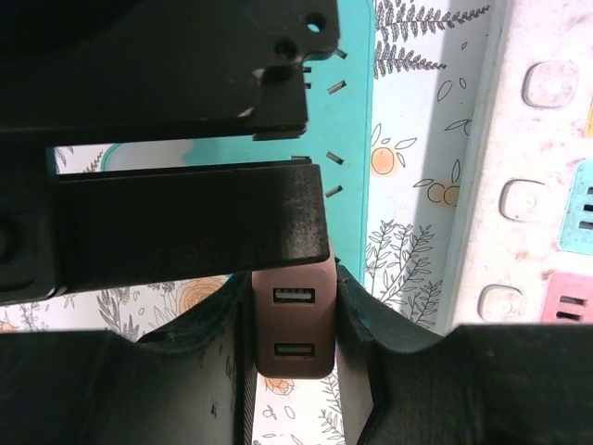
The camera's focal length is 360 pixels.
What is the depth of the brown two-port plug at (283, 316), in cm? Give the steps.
Physical size ≈ 2.5 cm
Edge pixels: (255, 316), (334, 316)
Apparent size = 334 − 255 = 79 px
Depth = focal length × physical size / apparent size = 360 × 2.5 / 79 = 11.4 cm
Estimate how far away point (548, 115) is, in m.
0.130
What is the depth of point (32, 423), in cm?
3.0
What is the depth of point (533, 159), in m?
0.133
